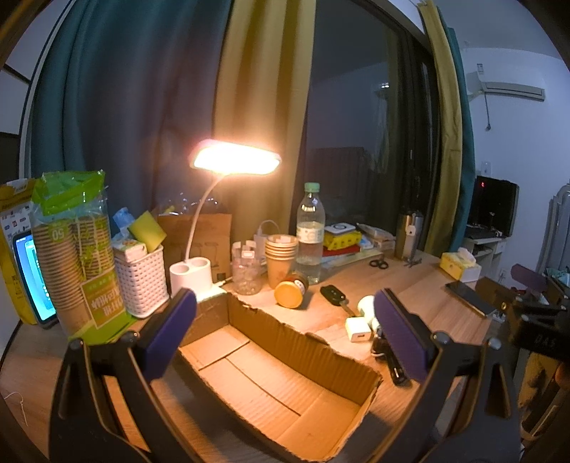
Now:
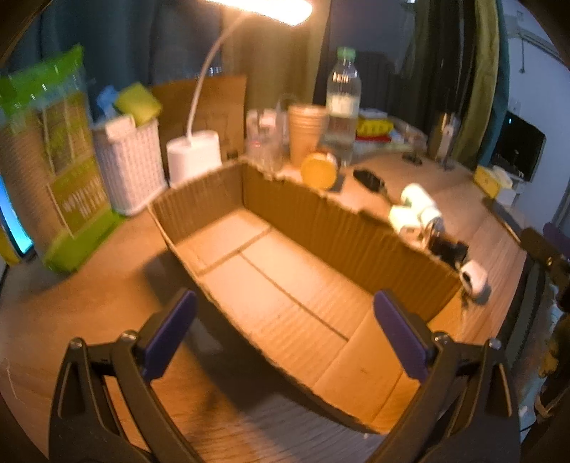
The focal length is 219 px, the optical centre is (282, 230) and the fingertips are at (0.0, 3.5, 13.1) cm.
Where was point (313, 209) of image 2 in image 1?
[276, 331]
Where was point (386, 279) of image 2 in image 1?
[327, 376]
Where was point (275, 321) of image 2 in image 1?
[249, 403]
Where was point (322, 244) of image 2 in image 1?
[283, 354]
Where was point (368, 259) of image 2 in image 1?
[314, 363]
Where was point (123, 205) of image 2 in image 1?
[135, 310]
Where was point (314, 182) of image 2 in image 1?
[285, 302]
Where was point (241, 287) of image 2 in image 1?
[226, 381]
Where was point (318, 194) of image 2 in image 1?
[279, 320]
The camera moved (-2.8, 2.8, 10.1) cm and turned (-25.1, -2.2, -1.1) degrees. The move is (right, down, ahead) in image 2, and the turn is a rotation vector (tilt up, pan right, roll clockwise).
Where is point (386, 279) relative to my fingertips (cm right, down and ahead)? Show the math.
Same point in image 1: (327, 376)
Lens distortion: large, but it mostly cancels out here
With the camera's turn undone = (327, 376) rotated by (25.1, 2.2, 1.1) degrees = (326, 264)
Parallax in x = 326 - 386 = -60 px
Pixels from centre = 326 - 282 = 44 px
Depth = (focal length · move right - pixels from centre · move ahead) / parallax = (219 · (-2.8) - 44 · 10.1) / (-60) = (-613.2 - 444.4) / (-60) = -1057.6 / (-60) = 17.6 cm
Right of the camera ≈ 9.1 cm
Down from the camera ≈ 4.4 cm
From the fingertips = (right, down, depth) - fingertips = (9.1, 4.4, 17.6) - (0.0, 3.5, 13.1) = (9.1, 0.9, 4.5) cm
Would closing now pinch that exact spot? no
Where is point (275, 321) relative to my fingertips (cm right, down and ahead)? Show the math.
Same point in image 1: (249, 403)
Lens distortion: too large to triangulate
Depth by eye ≈ 17.1 cm
Right of the camera ≈ -0.6 cm
Down from the camera ≈ 7.5 cm
From the fingertips = (right, down, depth) - fingertips = (-0.6, 7.5, 17.1) - (0.0, 3.5, 13.1) = (-0.6, 4.0, 4.0) cm
Would closing now pinch that exact spot? no
